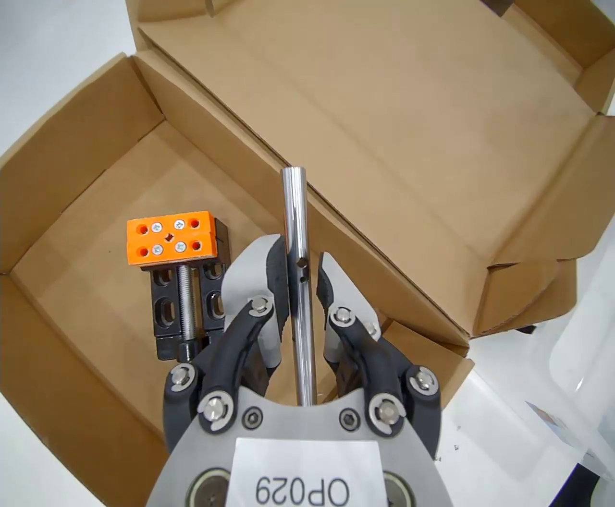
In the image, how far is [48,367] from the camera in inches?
6.08

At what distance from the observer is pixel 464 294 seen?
148 mm

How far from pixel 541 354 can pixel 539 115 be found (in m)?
0.23

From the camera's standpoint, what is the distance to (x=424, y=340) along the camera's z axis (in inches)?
6.50

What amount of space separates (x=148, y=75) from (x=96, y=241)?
0.466 ft

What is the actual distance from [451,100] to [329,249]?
0.16 meters

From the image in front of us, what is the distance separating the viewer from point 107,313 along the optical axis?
18.7cm

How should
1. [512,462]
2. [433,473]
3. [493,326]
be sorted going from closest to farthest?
1. [433,473]
2. [493,326]
3. [512,462]

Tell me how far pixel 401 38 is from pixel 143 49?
0.20 m

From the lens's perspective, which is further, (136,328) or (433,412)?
(136,328)

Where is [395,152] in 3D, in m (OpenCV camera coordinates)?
(0.076, -0.080, 0.172)

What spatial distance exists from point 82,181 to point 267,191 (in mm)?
163

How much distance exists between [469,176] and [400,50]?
0.12m

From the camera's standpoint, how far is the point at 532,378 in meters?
0.21

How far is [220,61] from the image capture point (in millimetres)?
159

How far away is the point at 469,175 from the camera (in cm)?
17.3

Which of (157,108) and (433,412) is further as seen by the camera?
(157,108)

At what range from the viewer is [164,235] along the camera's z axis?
0.15 meters

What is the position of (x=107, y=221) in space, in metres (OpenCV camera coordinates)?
(-0.167, -0.033, 0.197)

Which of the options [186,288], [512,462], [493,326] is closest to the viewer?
[493,326]

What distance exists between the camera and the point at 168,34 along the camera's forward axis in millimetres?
152

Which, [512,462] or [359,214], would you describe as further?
[512,462]

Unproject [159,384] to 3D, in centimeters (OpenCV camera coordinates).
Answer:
(-11.3, 10.5, 18.4)
